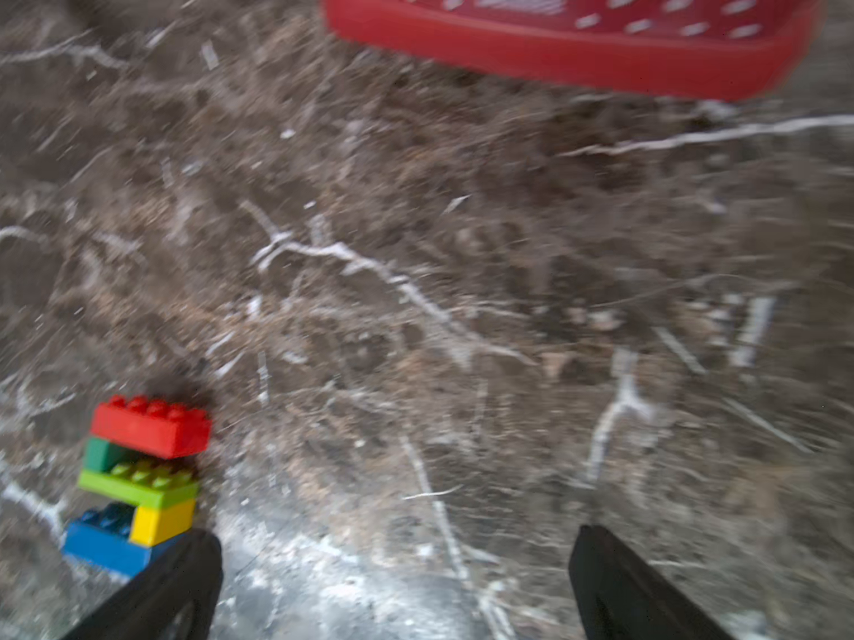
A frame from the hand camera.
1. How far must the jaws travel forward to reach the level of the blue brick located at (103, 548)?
approximately 8.5 centimeters
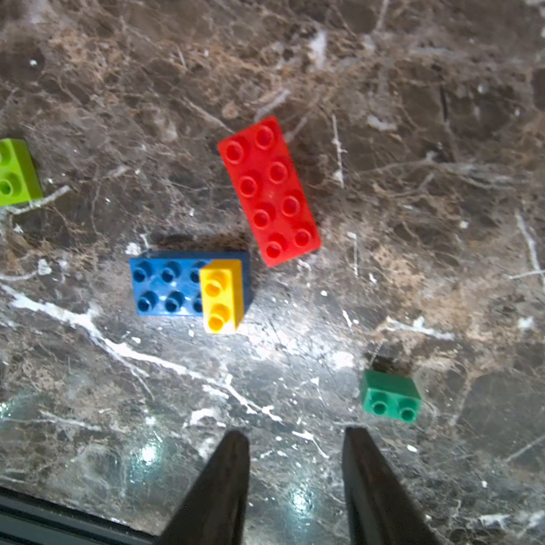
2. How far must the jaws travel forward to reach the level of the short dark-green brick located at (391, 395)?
approximately 6.8 centimeters
